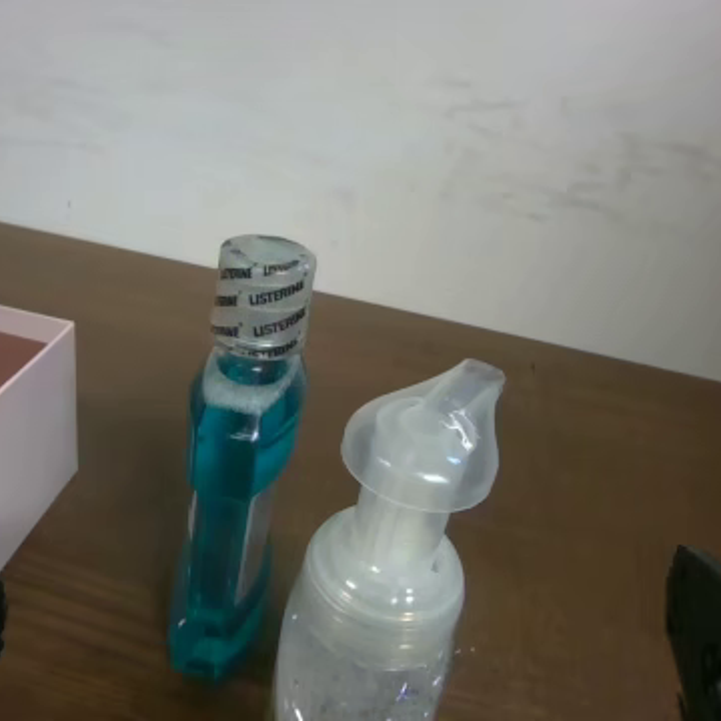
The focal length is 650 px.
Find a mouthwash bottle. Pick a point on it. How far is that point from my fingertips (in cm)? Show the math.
Where the fingertips would meet: at (303, 596), depth ~ 9.5 cm
Mouthwash bottle: at (251, 383), depth ~ 20.9 cm
Ahead = object depth - fingertip depth = 20.9 - 9.5 = 11.4 cm
Right of the fingertips ~ -1.7 cm
Down from the fingertips ~ -2.7 cm
Straight-line distance = sqrt(ahead**2 + right**2 + down**2) = sqrt(11.4**2 + (-1.7)**2 + (-2.7)**2) = 11.8 cm
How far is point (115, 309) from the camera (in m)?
0.530
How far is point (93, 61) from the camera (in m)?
0.565
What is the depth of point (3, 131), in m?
0.610
